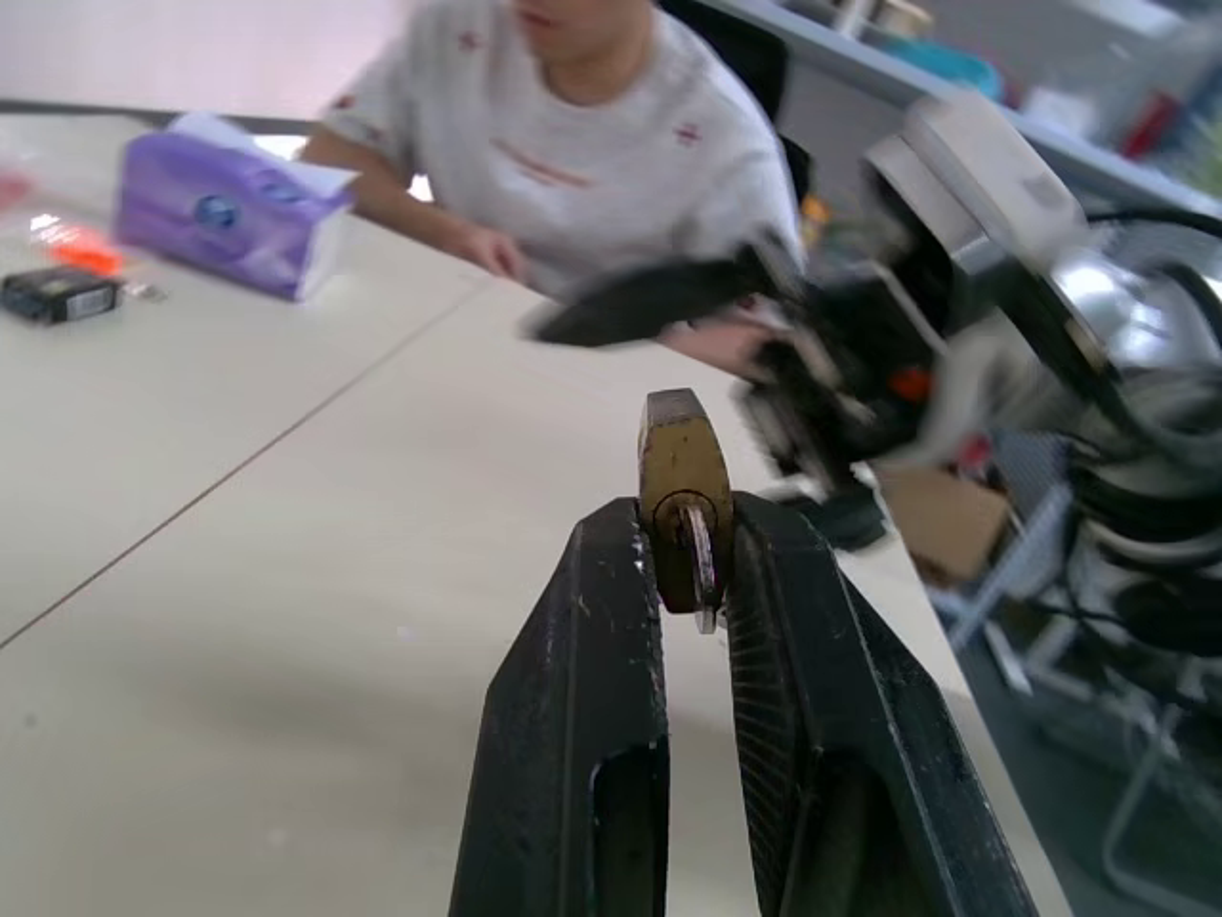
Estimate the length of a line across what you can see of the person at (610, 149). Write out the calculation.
Real span ≈ 53.1 cm
Endpoints: (304, 149), (783, 149)
Span in pixels = 783 - 304 = 479 px
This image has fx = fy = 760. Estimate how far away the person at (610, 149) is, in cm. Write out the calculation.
Depth = focal length * real span / span in pixels = 760 * 53.1 / 479 = 84.3 cm
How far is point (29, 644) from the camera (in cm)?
21.4
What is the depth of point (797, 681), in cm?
6.3
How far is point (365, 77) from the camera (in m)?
0.840
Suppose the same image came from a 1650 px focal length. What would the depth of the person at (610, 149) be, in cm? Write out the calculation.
Depth = focal length * real span / span in pixels = 1650 * 53.1 / 479 = 182.9 cm
